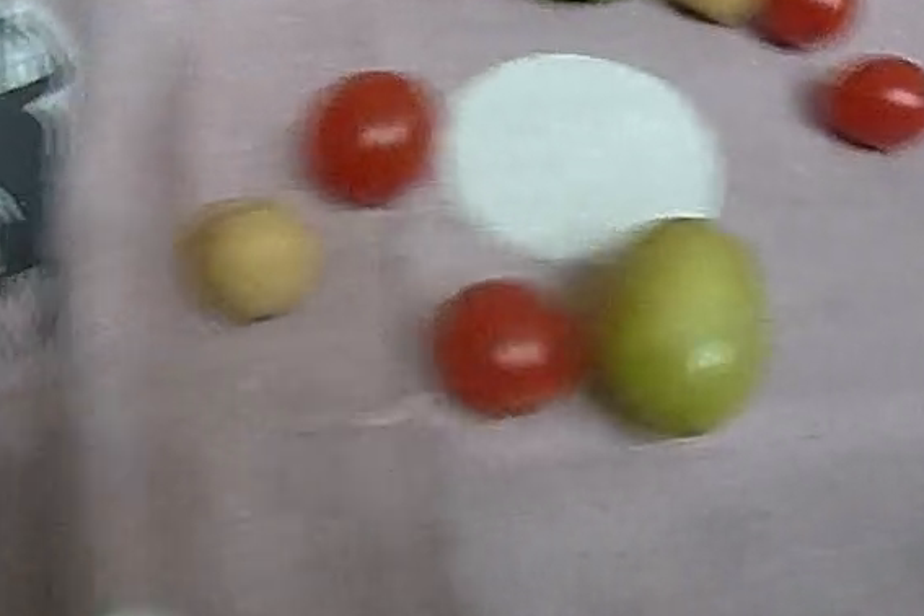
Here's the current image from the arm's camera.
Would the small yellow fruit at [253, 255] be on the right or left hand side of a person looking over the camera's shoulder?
left
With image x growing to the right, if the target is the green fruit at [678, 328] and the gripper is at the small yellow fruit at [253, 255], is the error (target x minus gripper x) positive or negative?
positive
